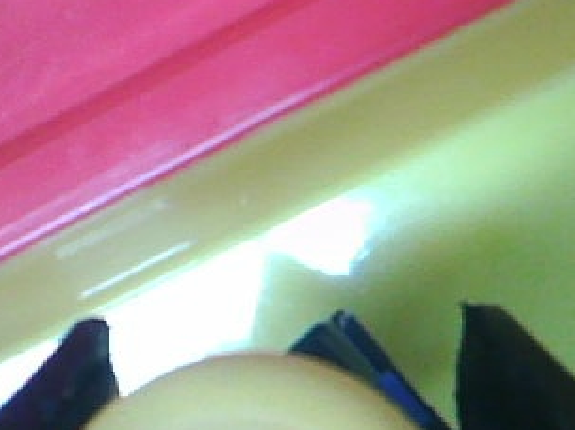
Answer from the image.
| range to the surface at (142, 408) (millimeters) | 90 |
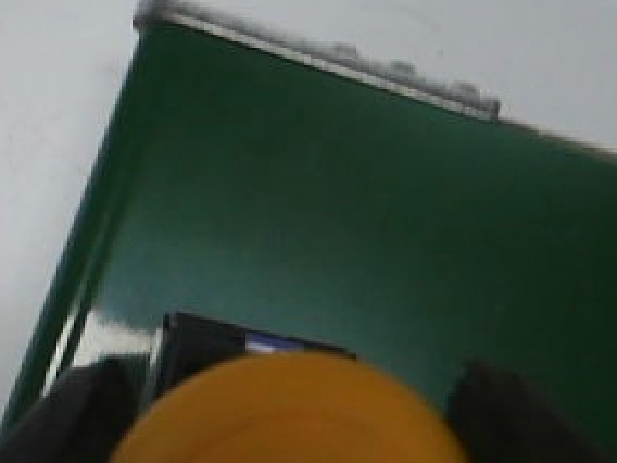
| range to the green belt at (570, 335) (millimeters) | 226 |
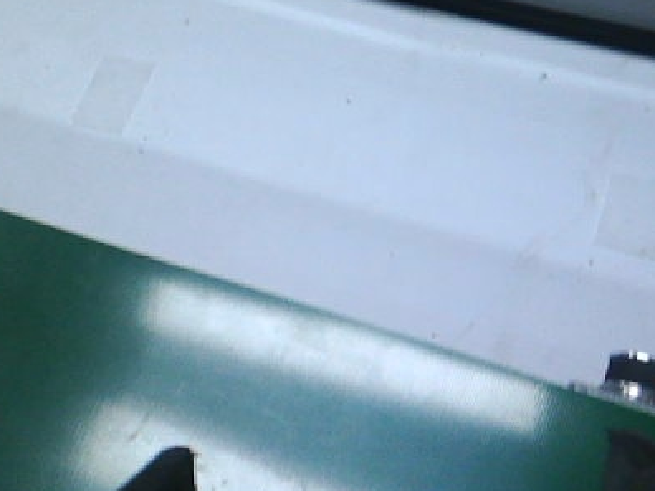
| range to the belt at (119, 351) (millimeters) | 304 |
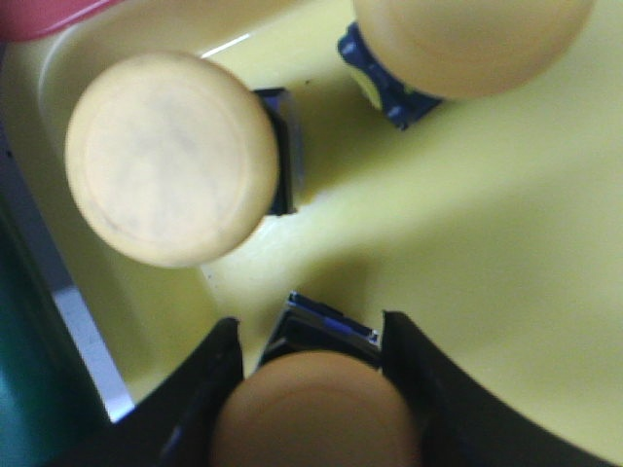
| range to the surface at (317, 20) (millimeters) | 153 |
